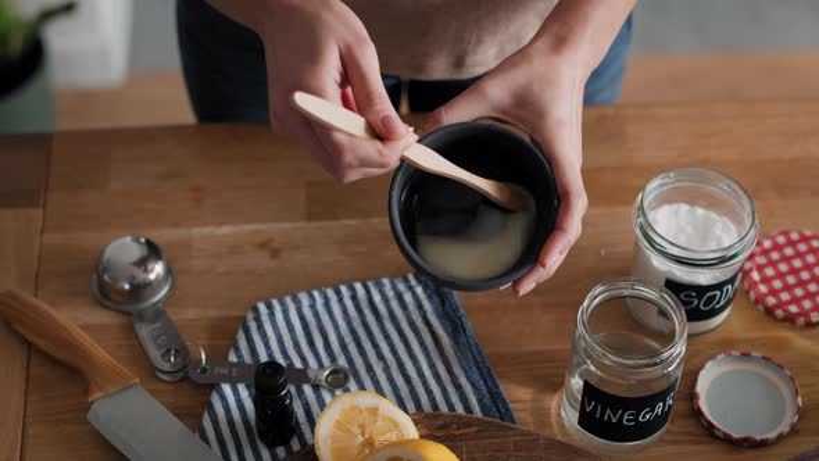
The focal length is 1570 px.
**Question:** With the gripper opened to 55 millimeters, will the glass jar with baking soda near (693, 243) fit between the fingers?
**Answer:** no

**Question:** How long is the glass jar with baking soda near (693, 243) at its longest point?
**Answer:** about 109 millimeters

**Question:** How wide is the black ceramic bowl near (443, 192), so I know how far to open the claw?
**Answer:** about 105 millimeters

